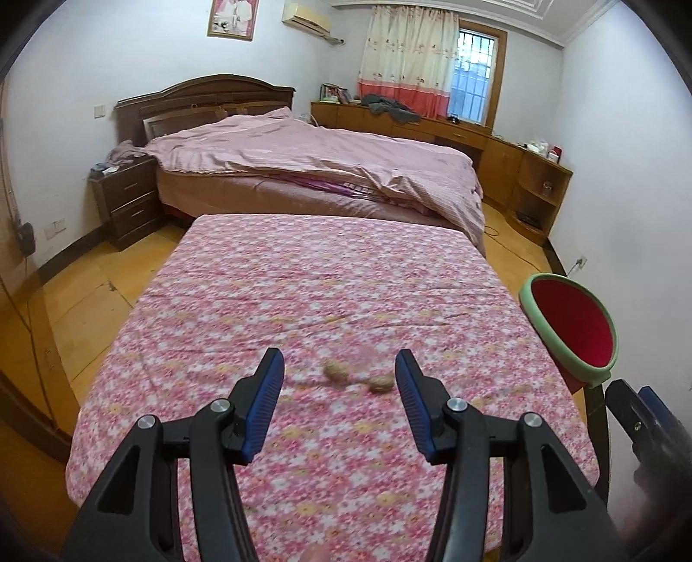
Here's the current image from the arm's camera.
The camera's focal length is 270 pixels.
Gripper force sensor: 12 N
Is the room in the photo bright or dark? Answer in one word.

Bright

What's the depth to the floral cloth located at column 337, row 281 in mm? Just the number.

362

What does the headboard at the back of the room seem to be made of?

It seems to be made of dark wood.

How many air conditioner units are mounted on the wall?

There is one air conditioner unit on the wall.

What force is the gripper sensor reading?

The gripper force sensor reads 12 N.

